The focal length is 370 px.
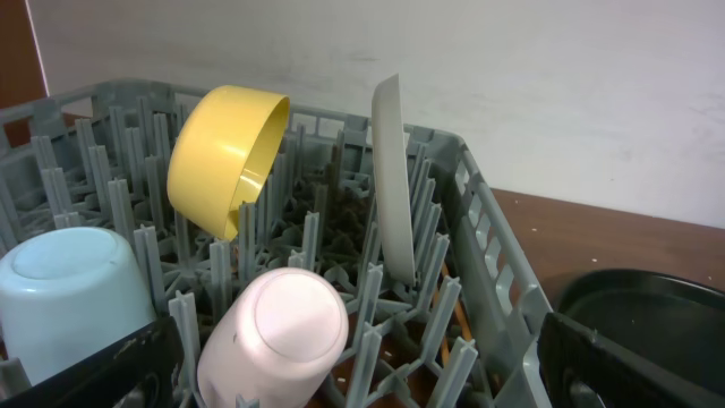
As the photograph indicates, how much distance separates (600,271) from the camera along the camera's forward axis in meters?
0.416

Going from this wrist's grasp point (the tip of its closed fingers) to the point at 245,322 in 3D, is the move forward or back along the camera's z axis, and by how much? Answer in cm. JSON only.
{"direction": "forward", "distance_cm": 7.5}

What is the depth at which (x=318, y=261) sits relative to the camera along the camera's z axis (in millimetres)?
365

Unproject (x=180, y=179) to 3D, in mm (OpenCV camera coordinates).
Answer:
(-114, -16, 229)

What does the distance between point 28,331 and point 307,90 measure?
0.477 m

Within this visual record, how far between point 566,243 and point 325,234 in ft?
1.114

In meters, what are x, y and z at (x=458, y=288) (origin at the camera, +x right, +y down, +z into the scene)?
(0.063, 0.056, 0.245)

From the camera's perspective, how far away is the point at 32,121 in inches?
15.03

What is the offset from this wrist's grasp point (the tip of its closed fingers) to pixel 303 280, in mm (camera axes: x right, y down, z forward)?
(-31, 7, 101)

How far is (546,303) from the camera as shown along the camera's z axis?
23.1 cm

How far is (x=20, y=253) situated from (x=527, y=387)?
286 mm

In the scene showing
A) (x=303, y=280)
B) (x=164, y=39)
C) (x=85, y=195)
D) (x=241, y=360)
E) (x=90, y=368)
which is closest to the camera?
(x=90, y=368)

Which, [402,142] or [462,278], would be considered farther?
[462,278]

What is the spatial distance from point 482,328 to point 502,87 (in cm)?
39.4

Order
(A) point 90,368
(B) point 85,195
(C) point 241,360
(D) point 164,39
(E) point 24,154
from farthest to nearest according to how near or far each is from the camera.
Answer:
(D) point 164,39 > (B) point 85,195 > (E) point 24,154 > (C) point 241,360 > (A) point 90,368

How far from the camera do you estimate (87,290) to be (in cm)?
18.1

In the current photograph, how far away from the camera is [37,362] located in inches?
7.22

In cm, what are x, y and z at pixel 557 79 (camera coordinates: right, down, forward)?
(29.1, -18.7, 54.5)

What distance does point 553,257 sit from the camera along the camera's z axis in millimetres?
468

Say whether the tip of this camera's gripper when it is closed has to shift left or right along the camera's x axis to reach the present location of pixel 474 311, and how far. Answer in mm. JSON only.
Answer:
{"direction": "right", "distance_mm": 99}

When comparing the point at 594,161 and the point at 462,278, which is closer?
the point at 462,278

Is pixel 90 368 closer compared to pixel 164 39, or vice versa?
pixel 90 368

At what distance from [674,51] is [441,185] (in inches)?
15.12

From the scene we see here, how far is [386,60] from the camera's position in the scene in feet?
1.807

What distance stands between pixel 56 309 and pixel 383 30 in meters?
0.500

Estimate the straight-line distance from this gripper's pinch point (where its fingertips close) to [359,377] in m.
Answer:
0.135

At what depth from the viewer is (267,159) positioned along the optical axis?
31.6 cm
